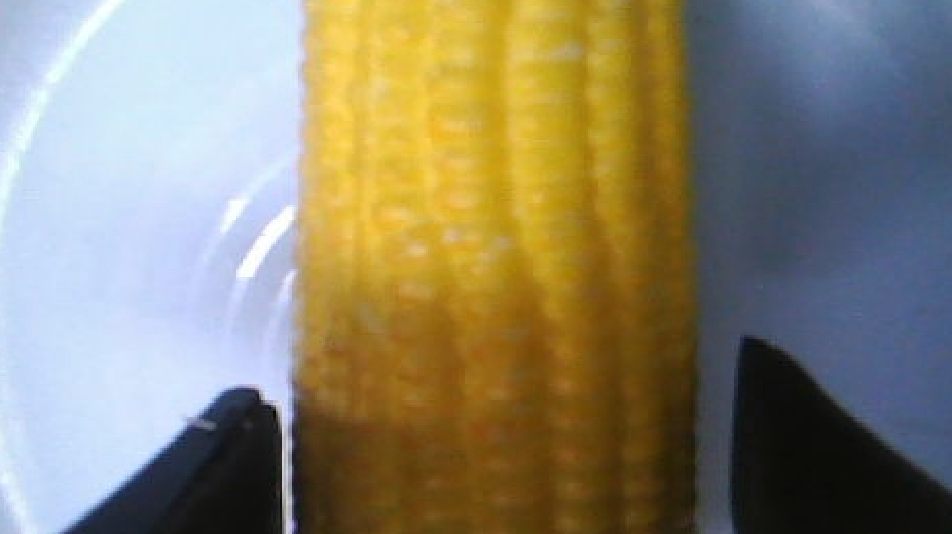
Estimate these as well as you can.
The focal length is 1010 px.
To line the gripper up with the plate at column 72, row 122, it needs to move 68 millimetres left.
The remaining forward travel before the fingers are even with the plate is 50 millimetres.
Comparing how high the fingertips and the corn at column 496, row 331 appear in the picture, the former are lower.
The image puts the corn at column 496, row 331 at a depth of 99 millimetres.
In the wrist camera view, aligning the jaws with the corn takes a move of 3 millimetres left and 22 millimetres up.
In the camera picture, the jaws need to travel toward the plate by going up.
